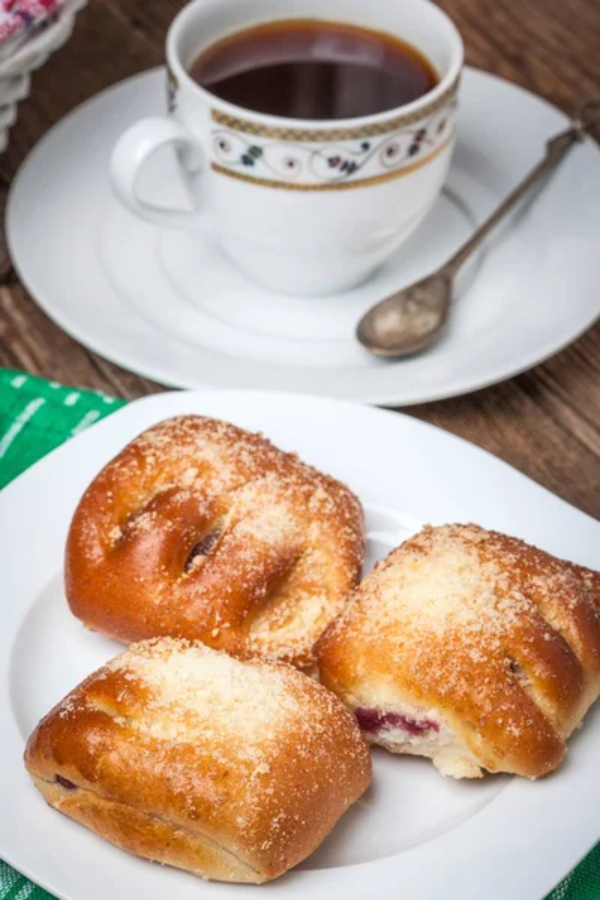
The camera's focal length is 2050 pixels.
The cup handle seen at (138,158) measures 27 mm across.
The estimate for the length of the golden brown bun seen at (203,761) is 76 mm.
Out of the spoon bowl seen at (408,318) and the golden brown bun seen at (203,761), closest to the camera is the golden brown bun.
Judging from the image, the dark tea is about 73 mm long.
